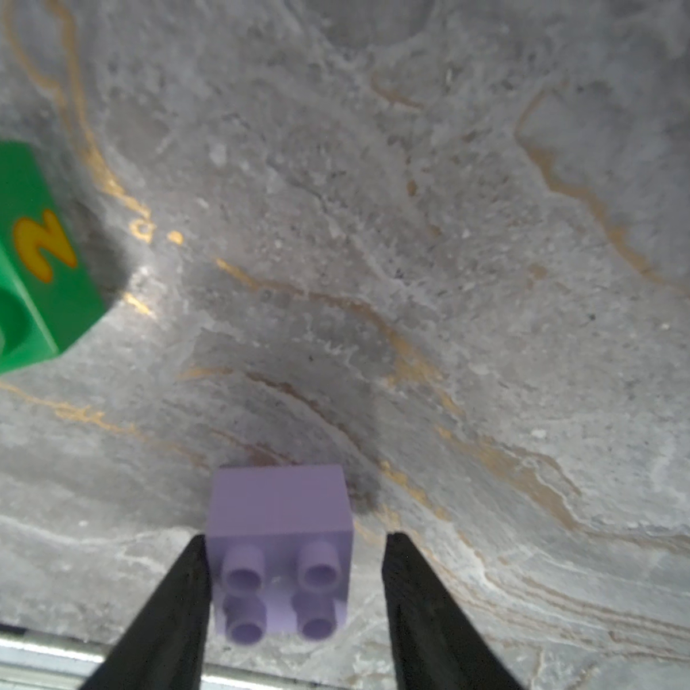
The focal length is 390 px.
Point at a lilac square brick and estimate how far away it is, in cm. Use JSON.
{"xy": [280, 528], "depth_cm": 8.0}
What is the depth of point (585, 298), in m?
0.088
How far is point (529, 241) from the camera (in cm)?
8.3
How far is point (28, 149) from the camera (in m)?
0.069
